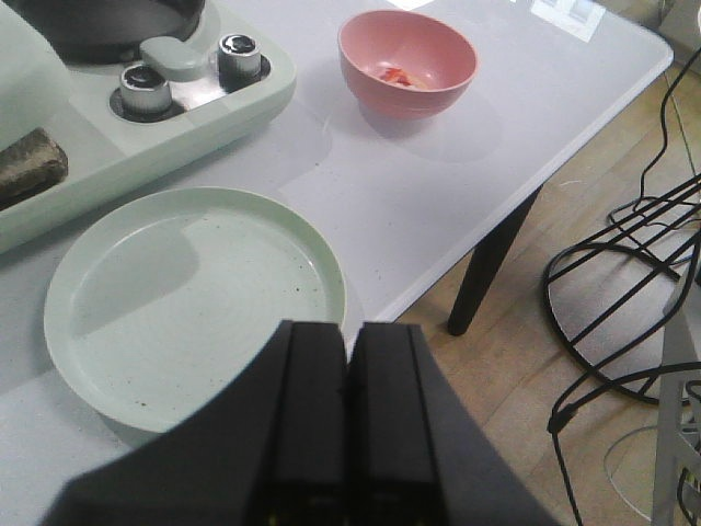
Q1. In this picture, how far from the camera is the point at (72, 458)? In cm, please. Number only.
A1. 29.4

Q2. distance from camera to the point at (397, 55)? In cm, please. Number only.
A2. 56.0

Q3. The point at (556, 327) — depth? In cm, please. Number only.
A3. 137.5

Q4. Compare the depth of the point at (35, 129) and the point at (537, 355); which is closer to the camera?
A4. point at (35, 129)

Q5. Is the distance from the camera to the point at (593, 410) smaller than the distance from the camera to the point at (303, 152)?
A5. no

